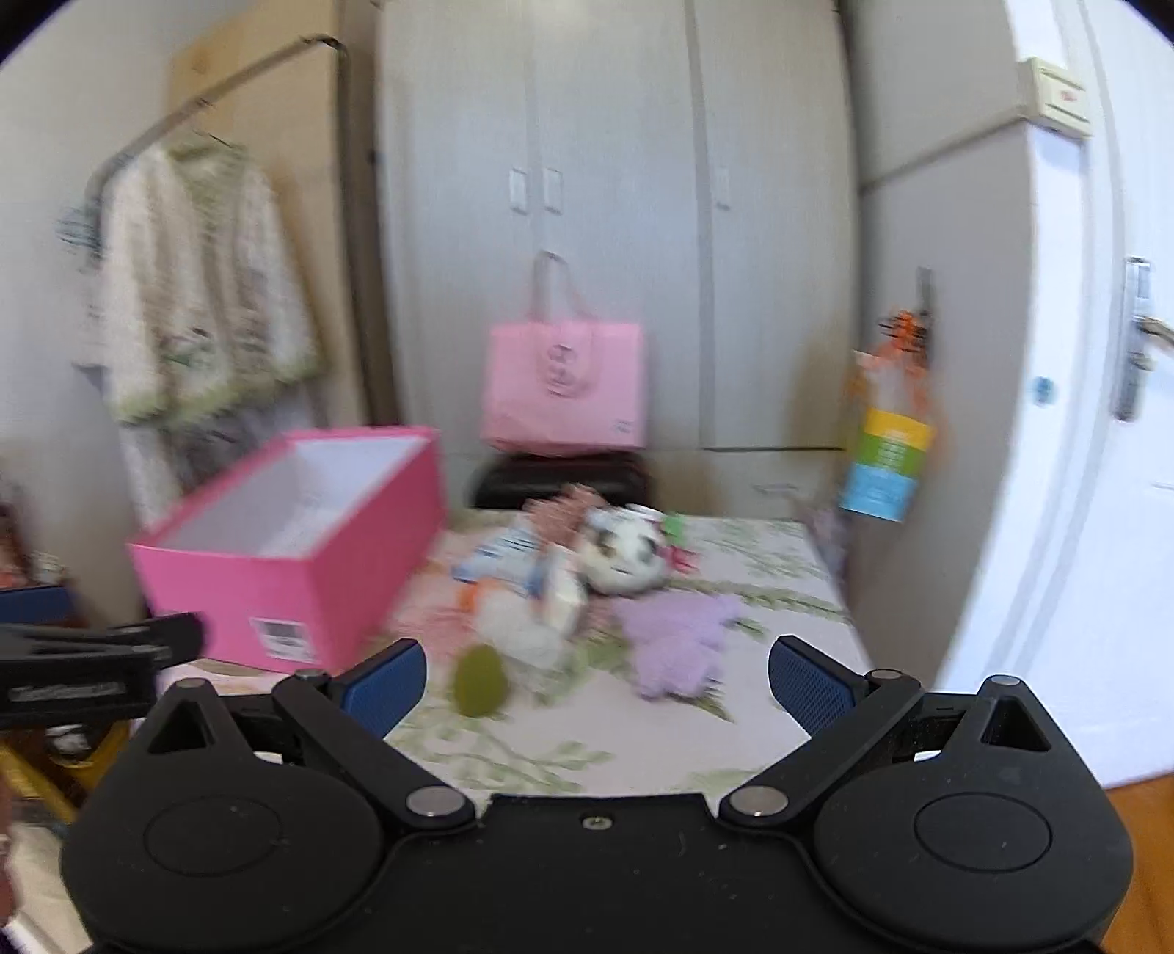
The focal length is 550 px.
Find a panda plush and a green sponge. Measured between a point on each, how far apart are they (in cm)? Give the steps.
Panda plush: at (624, 557), depth ≈ 44.2 cm
Green sponge: at (481, 678), depth ≈ 34.6 cm
Difference across the image ≈ 12.4 cm
Depth difference = 44.2 - 34.6 = 9.6 cm
Distance = sqrt(difference across the image^2 + depth difference^2) = sqrt(12.4^2 + 9.6^2) = 15.7 cm
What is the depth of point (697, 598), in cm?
41.4
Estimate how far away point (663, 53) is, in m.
0.84
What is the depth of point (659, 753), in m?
0.32
